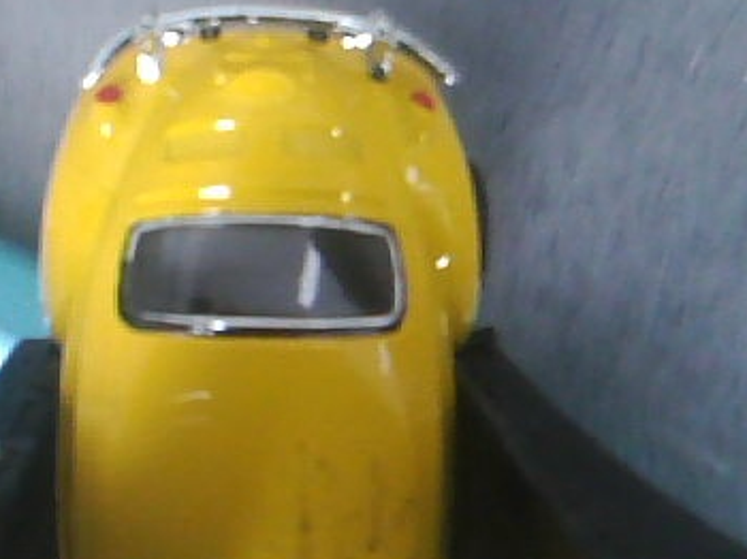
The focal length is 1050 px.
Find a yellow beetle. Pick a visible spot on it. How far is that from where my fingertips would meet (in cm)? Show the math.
Where the fingertips would meet: pixel (249, 472), depth ≈ 11.6 cm
Yellow beetle: pixel (263, 220), depth ≈ 9.7 cm
Ahead = object depth − fingertip depth = 9.7 − 11.6 = -1.9 cm
Right of the fingertips ≈ 0.1 cm
Down from the fingertips ≈ -2.9 cm
Total distance = √(ahead² + right² + down²) = √((-1.9)² + 0.1² + (-2.9)²) = 3.5 cm
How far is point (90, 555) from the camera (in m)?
0.069
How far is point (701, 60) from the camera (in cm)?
26.4
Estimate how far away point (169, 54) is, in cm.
11.3
